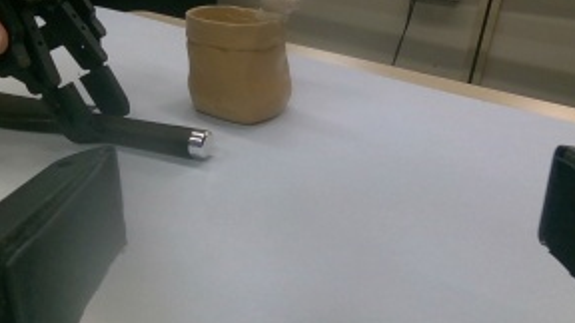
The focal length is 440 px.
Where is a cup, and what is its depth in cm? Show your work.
Pixel: (236, 66)
Edge pixels: (188, 65), (288, 65)
Span in pixels = 288 - 188 = 100 px
Real span ~ 7.8 cm
Depth = focal length * real span / span in pixels = 440 * 7.8 / 100 = 34.3 cm
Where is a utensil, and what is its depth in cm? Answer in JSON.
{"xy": [148, 132], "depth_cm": 28.8}
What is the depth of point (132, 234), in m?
0.223
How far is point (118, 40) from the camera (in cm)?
51.9
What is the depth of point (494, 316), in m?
0.188
